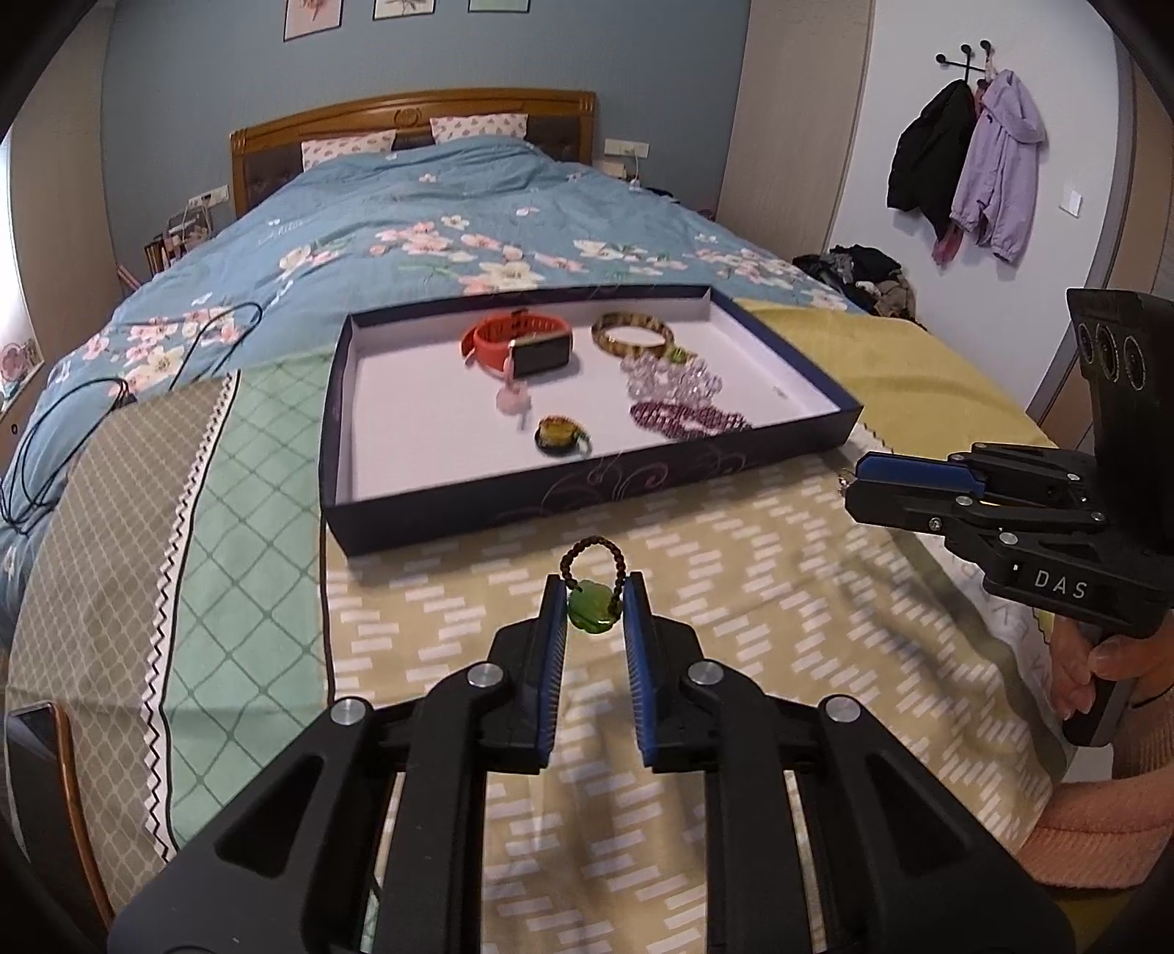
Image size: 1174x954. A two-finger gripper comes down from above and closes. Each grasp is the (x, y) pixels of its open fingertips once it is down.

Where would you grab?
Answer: [[453, 339], [557, 380]]

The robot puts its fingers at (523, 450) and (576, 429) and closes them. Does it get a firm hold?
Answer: No

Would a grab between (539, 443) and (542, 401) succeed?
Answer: No

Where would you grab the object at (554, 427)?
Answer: [[550, 468], [568, 415]]

